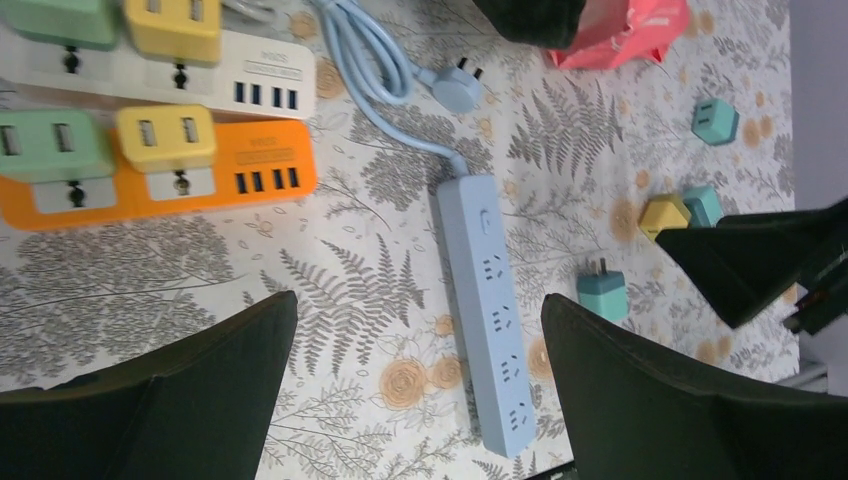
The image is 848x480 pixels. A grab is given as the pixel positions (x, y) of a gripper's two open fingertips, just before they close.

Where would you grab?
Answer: [[436, 313], [515, 287]]

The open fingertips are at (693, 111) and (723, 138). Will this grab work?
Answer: Yes

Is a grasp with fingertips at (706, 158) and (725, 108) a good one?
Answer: Yes

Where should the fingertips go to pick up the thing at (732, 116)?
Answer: [[698, 146], [706, 92]]

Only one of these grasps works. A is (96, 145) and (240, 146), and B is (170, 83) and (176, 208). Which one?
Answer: B

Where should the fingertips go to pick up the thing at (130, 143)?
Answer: [[162, 100], [184, 189]]

